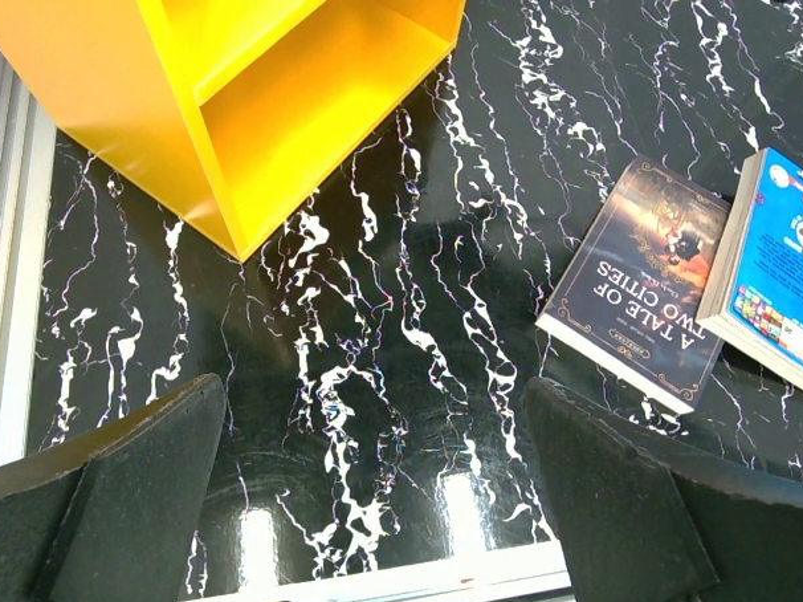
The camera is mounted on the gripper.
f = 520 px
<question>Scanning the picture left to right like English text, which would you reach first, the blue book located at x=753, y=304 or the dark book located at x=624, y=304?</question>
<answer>the dark book</answer>
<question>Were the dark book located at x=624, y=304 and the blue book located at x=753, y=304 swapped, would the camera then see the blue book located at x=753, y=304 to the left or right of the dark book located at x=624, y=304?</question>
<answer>left</answer>
